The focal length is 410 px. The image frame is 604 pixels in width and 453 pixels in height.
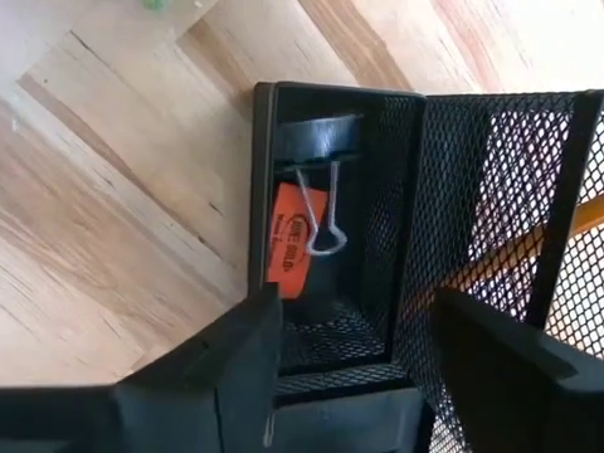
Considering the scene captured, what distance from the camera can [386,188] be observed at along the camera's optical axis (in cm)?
16.8

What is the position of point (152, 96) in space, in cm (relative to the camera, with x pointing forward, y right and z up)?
(14.7, -5.3, 4.6)

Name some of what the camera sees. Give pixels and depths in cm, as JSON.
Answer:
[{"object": "black binder clip", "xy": [317, 139], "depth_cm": 16.0}]

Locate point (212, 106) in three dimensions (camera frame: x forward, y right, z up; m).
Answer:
(0.153, -0.033, 0.045)

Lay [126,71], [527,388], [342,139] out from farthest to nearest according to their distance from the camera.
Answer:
[342,139] > [126,71] > [527,388]

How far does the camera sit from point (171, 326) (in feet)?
0.568

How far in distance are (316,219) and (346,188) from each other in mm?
18

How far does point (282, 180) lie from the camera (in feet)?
0.523

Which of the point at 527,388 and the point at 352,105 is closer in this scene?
the point at 527,388

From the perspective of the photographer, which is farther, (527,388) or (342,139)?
(342,139)

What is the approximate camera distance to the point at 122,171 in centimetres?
15.1

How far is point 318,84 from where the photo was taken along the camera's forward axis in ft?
0.497

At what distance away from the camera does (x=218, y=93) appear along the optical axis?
0.152 m

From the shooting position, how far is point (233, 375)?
0.065m

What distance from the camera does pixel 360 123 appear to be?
0.534 feet

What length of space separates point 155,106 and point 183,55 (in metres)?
0.020

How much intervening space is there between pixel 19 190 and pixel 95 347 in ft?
0.218

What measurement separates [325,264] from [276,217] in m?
0.032
